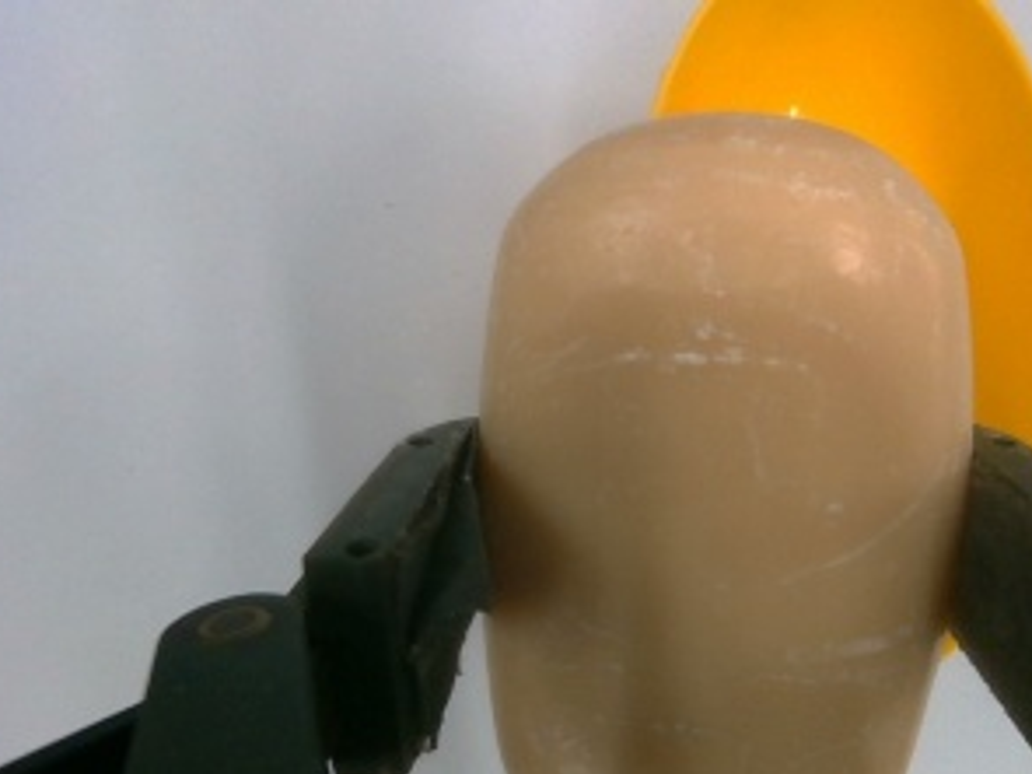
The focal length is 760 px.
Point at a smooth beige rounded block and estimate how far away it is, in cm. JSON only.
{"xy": [729, 415], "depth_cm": 7.3}
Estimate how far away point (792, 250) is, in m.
0.071
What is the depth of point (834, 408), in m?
0.074
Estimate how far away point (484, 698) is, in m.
0.198
